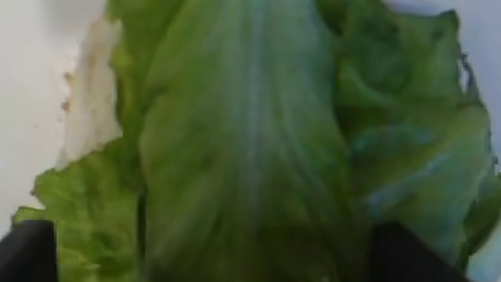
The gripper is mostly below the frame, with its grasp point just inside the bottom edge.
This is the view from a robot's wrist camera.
How far must the end effector travel sideways and vertically to aim directly at the lettuce at <298, 115> (cm)?
right: 1.4, up: 3.1
